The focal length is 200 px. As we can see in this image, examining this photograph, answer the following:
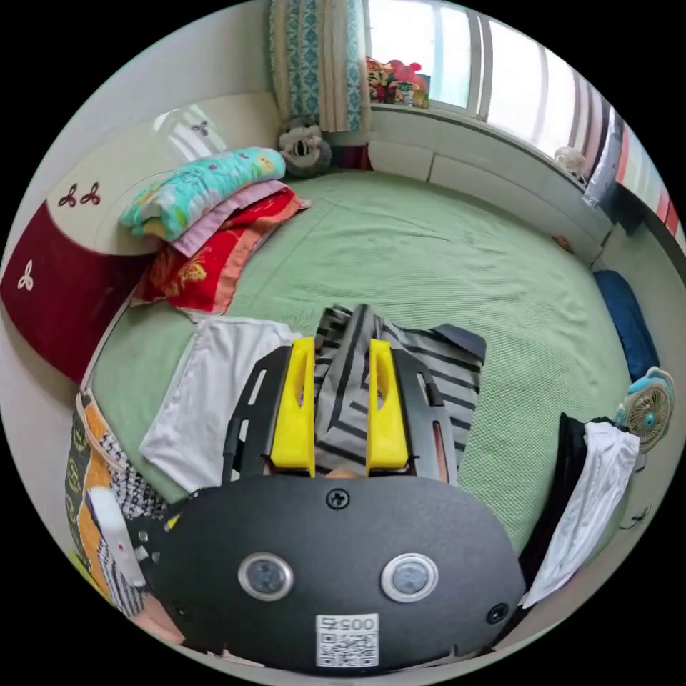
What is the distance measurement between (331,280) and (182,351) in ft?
1.16

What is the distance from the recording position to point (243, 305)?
38.8 centimetres

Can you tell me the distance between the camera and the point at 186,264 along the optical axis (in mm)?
359

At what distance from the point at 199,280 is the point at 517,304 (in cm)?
75.3

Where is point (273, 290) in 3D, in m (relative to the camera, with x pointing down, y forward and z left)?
(-0.125, 0.404, 0.155)

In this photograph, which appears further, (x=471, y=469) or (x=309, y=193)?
(x=309, y=193)

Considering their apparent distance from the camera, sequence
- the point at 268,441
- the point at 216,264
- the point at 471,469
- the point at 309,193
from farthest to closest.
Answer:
the point at 309,193
the point at 216,264
the point at 471,469
the point at 268,441

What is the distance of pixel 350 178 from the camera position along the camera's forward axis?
728mm

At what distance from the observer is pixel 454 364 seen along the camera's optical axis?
0.943ft

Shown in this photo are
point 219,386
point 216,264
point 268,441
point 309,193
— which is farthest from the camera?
point 309,193

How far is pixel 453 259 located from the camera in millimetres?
451

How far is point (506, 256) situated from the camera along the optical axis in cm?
48.3

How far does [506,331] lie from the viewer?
1.118ft

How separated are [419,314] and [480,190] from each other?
37.56 inches

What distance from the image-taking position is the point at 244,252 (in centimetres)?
42.4

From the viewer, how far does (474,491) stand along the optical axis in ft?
0.72

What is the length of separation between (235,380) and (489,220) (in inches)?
40.03

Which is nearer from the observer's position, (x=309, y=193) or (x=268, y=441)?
(x=268, y=441)

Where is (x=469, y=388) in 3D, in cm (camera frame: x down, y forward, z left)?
(6.2, 27.5, -19.4)

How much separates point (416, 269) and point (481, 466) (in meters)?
0.41

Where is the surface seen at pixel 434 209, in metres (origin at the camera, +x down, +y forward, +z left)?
(-0.519, 0.598, -0.331)

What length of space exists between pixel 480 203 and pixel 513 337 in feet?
2.70

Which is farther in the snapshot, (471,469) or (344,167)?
(344,167)
